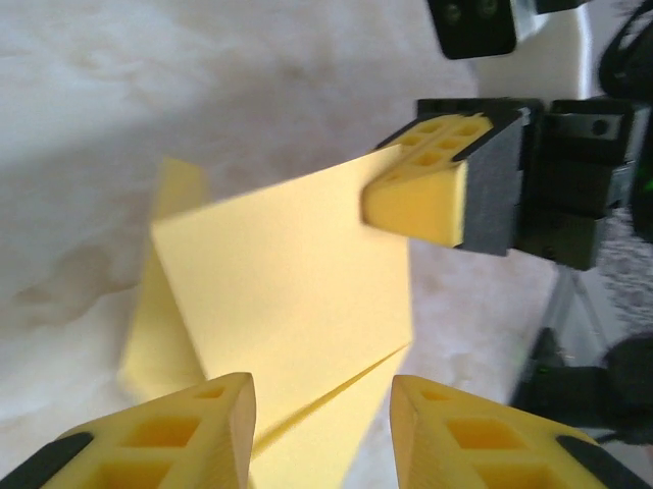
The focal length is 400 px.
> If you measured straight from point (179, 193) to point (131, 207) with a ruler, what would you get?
27 millimetres
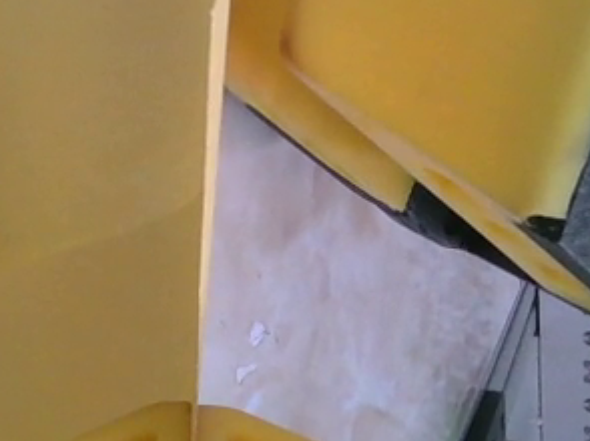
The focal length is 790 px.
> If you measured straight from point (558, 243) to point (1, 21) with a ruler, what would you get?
69 millimetres
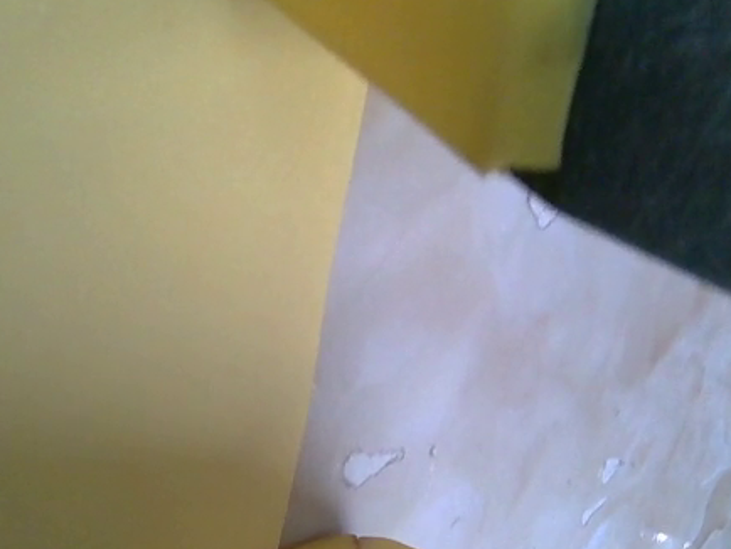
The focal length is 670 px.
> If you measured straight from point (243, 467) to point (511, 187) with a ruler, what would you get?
57 millimetres
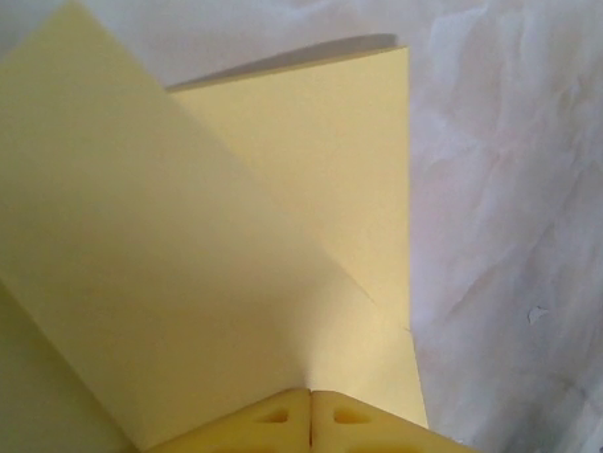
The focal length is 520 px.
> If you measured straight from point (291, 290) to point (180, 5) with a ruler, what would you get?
45 millimetres
